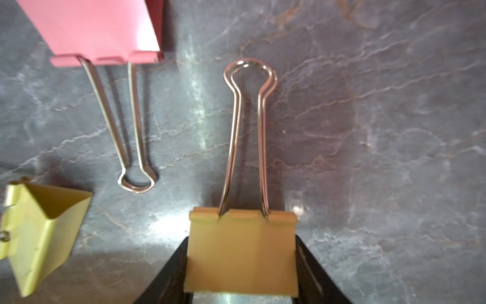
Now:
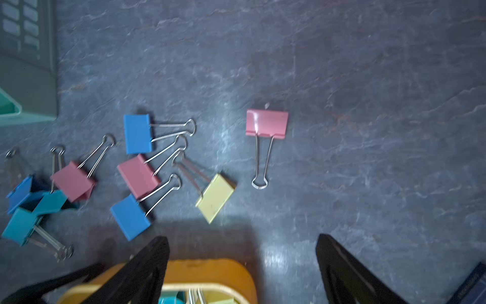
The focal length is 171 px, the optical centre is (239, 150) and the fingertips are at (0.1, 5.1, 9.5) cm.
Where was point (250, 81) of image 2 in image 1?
out of view
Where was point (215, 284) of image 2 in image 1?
out of view
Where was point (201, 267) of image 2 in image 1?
out of view
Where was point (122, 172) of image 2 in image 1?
out of view
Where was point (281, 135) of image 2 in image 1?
[148, 53]
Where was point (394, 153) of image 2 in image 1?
[436, 60]
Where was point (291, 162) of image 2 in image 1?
[199, 121]
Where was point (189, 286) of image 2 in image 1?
out of view
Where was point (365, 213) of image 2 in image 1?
[365, 205]
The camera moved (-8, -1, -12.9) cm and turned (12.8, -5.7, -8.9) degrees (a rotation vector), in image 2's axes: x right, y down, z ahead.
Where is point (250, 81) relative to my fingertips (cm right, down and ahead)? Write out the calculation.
Match in image 1: out of view, so can't triangulate
Depth ≈ 23.5 cm
Right of the camera ≈ 1.5 cm
Down from the camera ≈ -8.8 cm
From the fingertips = (right, down, depth) - fingertips = (1.5, -8.8, 23.5) - (0.1, 5.1, 9.5) = (1.4, -13.9, 14.0) cm
Between the fingers? no
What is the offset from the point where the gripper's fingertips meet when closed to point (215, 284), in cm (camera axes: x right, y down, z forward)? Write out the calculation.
Match in image 1: out of view, so can't triangulate
Depth ≈ 17.5 cm
Right of the camera ≈ -2.5 cm
Down from the camera ≈ 12.9 cm
From the fingertips = (right, down, depth) - fingertips = (-2.5, 12.9, 17.5) - (0.1, 5.1, 9.5) = (-2.6, 7.8, 8.0) cm
Between the fingers? no
